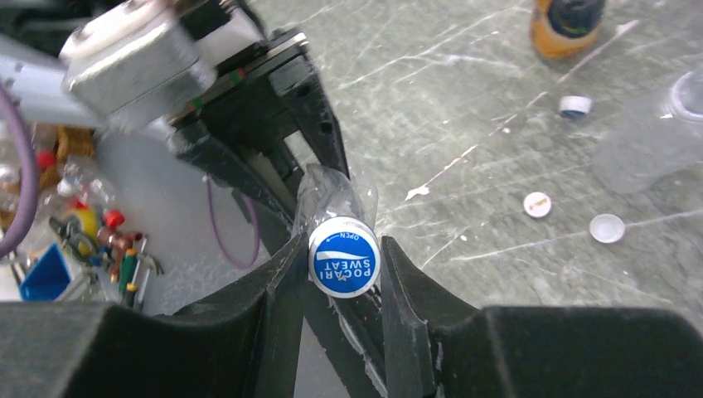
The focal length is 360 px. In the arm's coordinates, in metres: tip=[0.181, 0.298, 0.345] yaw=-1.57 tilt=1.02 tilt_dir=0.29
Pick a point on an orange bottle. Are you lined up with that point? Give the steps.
Orange bottle: pixel (564, 26)
Where the gripper would land if it went straight down: (344, 242)
Gap right in the picture ≈ 0.110 m
Gap up in the picture ≈ 0.203 m
Picture right, in the arm's axes = (cos(yaw), sin(yaw)) = (cos(-1.57), sin(-1.57)) = (0.001, -1.000)
Picture up, in the arm's axes = (-sin(yaw), cos(yaw)) = (1.000, 0.001)
Move = gap right × picture right + gap up × picture up = 0.110 × (0.001, -1.000) + 0.203 × (1.000, 0.001) = (0.203, -0.110) m
New position = tip + move = (0.181, 0.298) + (0.203, -0.110) = (0.384, 0.188) m
Distance to move = √(0.203² + (-0.110)²) = 0.231 m
Lined up (within 0.02 m)? 0.231 ≥ 0.02, so no
